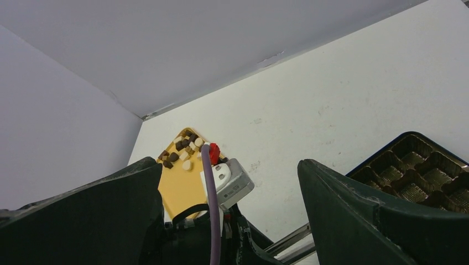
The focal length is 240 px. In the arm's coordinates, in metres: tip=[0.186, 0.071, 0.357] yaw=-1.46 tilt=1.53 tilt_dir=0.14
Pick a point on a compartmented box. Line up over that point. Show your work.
Compartmented box: pixel (412, 169)
Where the gripper would land: (351, 255)
Gap right in the picture ≈ 0.129 m
Gap up in the picture ≈ 0.103 m
Picture right, in the arm's axes = (cos(yaw), sin(yaw)) = (cos(-1.46), sin(-1.46)) = (0.111, -0.994)
Picture up, in the arm's axes = (-sin(yaw), cos(yaw)) = (0.994, 0.111)
Move = gap right * picture right + gap up * picture up = 0.129 * (0.111, -0.994) + 0.103 * (0.994, 0.111) = (0.117, -0.117) m
New position = tip + move = (0.186, 0.071) + (0.117, -0.117) = (0.303, -0.046) m
Length of the move = sqrt(0.117^2 + (-0.117)^2) = 0.165 m
Lined up before the move (within 0.02 m)? 0.165 >= 0.02, so no
